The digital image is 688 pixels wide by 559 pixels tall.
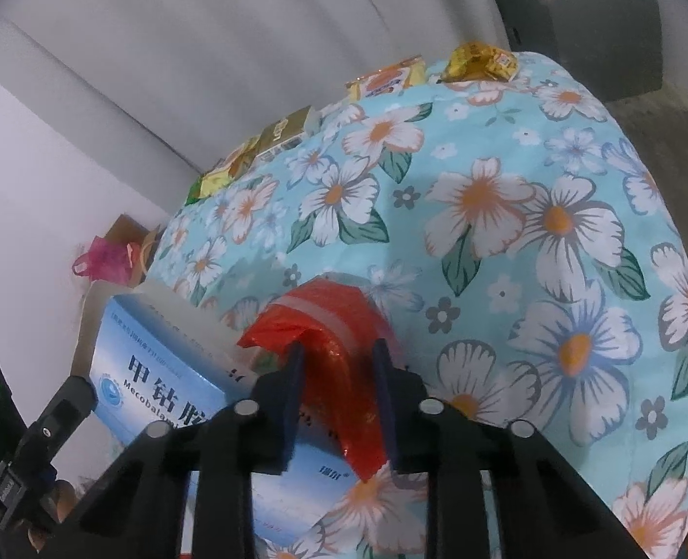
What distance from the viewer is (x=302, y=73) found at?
78.1 cm

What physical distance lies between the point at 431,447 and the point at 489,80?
25.8 centimetres

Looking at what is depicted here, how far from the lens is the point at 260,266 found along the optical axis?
235mm

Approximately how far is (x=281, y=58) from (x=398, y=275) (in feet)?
3.001

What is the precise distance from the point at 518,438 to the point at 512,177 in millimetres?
138

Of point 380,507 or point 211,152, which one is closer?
point 380,507

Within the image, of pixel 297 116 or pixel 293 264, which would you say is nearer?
pixel 293 264

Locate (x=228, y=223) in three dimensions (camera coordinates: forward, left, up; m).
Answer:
(0.298, 0.122, 0.059)

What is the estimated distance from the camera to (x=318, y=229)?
0.212m

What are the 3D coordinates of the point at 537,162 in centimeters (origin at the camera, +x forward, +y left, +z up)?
(13.7, -11.2, 6.8)

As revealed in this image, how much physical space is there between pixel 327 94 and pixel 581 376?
101.3cm

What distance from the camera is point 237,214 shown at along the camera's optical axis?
294mm

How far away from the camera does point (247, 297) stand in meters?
0.227

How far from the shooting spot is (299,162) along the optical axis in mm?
269

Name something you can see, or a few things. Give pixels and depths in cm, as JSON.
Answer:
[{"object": "crumpled red wrapper", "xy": [331, 343], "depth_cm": 10.9}]

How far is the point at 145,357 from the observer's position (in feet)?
0.322

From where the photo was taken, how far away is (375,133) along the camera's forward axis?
0.690 feet
